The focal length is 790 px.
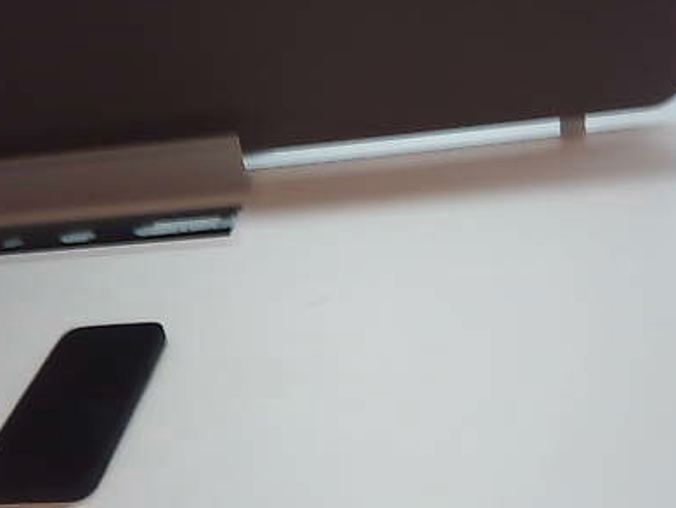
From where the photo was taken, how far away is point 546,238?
623 mm

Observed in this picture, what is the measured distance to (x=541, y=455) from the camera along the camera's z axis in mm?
427

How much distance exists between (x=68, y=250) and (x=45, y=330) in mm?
135

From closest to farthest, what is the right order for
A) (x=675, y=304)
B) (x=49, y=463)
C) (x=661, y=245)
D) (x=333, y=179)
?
(x=49, y=463)
(x=675, y=304)
(x=661, y=245)
(x=333, y=179)

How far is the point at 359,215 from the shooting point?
70.5 centimetres

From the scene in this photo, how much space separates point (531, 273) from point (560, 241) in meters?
0.050

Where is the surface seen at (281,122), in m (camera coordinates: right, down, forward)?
(-0.055, -0.128, 0.784)

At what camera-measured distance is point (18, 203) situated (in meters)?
0.821

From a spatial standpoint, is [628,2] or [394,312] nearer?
[394,312]

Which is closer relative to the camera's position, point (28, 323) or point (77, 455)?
point (77, 455)

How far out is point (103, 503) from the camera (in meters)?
0.447

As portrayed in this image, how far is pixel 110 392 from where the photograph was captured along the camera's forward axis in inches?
20.41

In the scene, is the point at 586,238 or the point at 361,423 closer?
the point at 361,423

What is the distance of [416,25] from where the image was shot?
0.721 metres

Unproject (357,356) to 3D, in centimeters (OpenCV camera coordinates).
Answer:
(1.4, 6.9, 53.0)

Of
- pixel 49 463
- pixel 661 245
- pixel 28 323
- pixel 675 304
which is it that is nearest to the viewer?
pixel 49 463

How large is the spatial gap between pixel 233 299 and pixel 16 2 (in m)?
0.361

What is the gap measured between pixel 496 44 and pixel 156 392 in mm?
431

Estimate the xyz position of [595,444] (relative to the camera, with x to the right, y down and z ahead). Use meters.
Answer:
(0.142, 0.105, 0.427)

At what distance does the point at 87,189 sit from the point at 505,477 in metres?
0.548

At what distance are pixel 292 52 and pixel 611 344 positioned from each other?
407mm

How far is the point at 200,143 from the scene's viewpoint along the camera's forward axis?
0.766 m

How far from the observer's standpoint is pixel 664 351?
0.486 m
